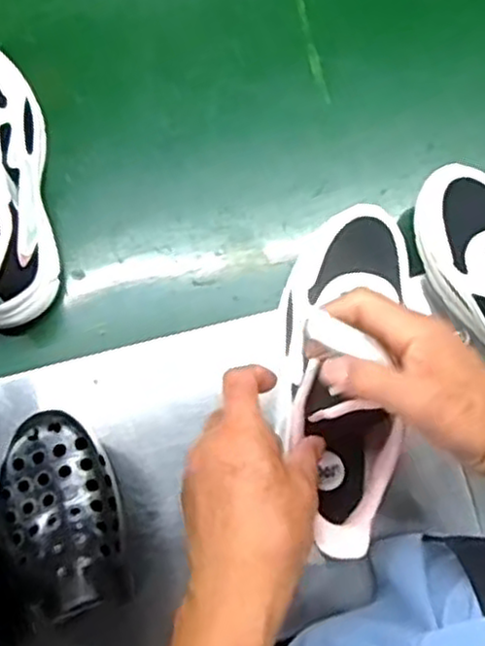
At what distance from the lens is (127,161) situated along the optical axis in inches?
25.47

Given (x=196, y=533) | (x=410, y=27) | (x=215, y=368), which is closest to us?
(x=196, y=533)

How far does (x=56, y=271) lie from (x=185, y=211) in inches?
4.86

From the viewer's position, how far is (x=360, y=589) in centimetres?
60.5

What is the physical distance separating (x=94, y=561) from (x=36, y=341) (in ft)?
0.72

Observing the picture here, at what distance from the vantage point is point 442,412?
1.333 ft

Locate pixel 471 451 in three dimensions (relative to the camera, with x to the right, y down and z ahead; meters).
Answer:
(0.126, 0.068, 0.409)

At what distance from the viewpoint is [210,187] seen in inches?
25.44

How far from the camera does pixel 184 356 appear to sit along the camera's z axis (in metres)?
0.61

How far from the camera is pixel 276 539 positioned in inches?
16.22

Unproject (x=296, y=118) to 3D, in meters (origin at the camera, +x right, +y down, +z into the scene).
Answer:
(0.052, -0.195, 0.654)

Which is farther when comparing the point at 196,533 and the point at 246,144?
the point at 246,144

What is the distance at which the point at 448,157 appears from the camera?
2.131 feet

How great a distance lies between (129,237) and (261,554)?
1.069ft

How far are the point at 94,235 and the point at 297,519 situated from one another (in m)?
0.33

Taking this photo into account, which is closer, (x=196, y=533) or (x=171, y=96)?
(x=196, y=533)

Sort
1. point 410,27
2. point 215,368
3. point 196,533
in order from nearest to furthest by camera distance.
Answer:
point 196,533
point 215,368
point 410,27

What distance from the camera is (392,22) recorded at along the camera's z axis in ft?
2.21

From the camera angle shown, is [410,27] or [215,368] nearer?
[215,368]

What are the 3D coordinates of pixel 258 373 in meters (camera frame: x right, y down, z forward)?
(0.011, 0.030, 0.482)

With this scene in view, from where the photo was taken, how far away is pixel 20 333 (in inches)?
24.28

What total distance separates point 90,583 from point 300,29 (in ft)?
1.66

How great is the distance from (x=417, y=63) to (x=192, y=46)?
22.3 cm
